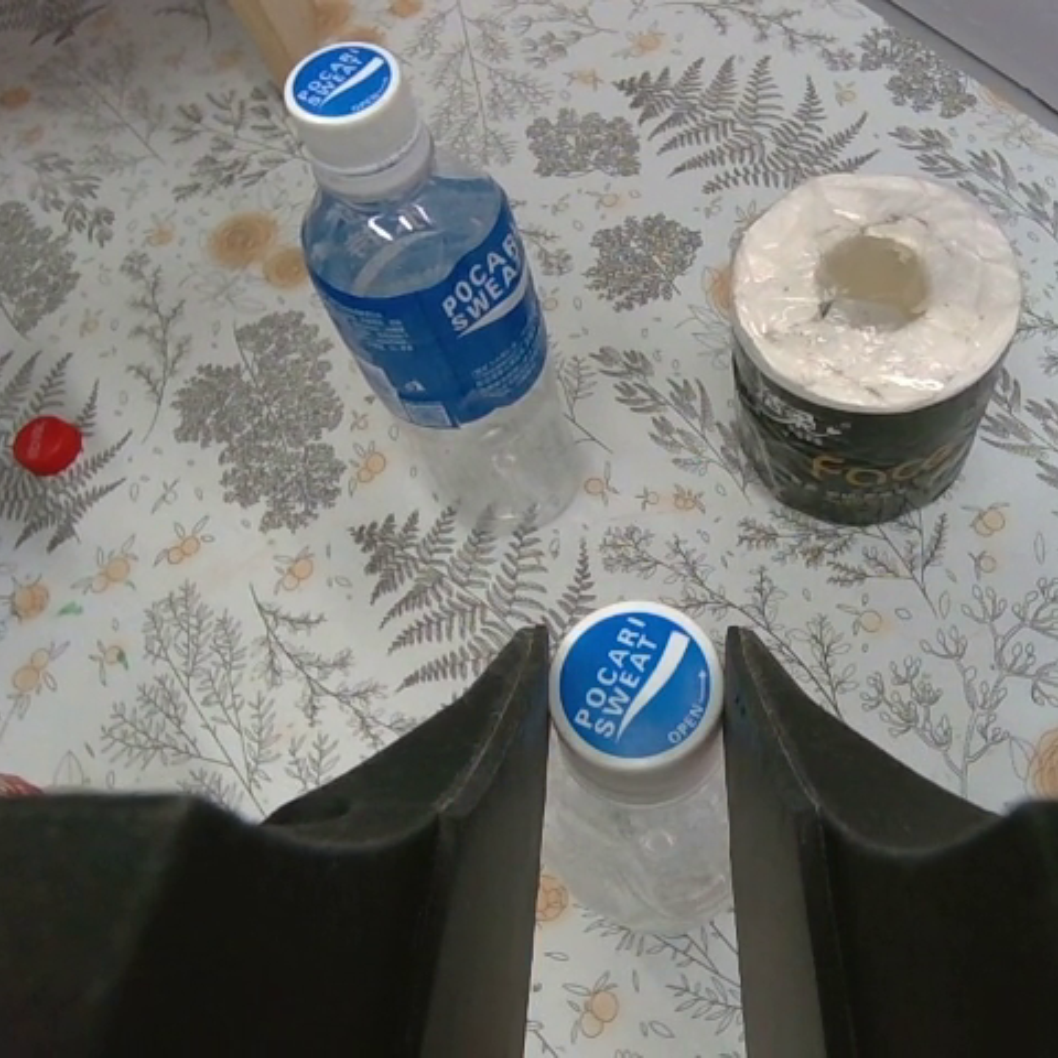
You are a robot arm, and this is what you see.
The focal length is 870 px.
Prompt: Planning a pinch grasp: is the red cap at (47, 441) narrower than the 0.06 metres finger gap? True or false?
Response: True

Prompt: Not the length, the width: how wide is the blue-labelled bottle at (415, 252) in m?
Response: 0.060 metres

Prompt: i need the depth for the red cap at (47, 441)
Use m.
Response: 0.430 metres

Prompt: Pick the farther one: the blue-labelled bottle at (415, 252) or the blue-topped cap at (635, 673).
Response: The blue-labelled bottle

